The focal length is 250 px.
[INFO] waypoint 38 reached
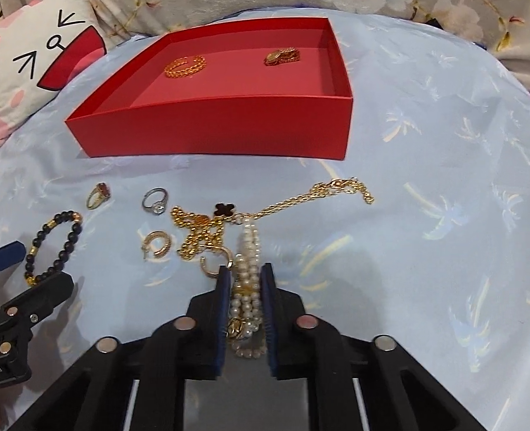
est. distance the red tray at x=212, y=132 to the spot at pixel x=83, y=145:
0.14 meters
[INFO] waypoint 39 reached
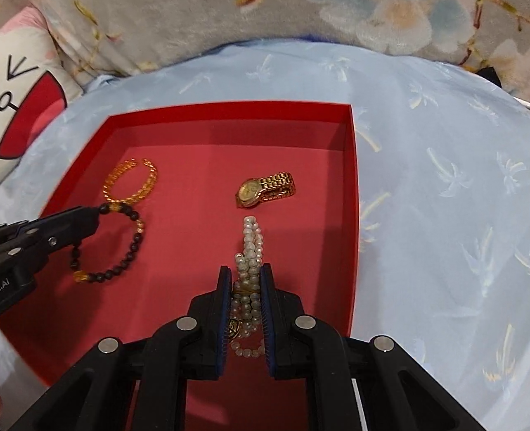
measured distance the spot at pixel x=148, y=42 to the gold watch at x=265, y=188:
0.36 meters
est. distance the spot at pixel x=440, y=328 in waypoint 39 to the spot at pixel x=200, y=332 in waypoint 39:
0.15 meters
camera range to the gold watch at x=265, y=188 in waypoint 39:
0.18 meters
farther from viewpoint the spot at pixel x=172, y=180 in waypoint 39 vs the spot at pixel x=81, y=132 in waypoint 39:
the spot at pixel x=81, y=132 in waypoint 39
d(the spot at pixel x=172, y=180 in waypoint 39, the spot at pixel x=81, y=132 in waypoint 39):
0.22 meters
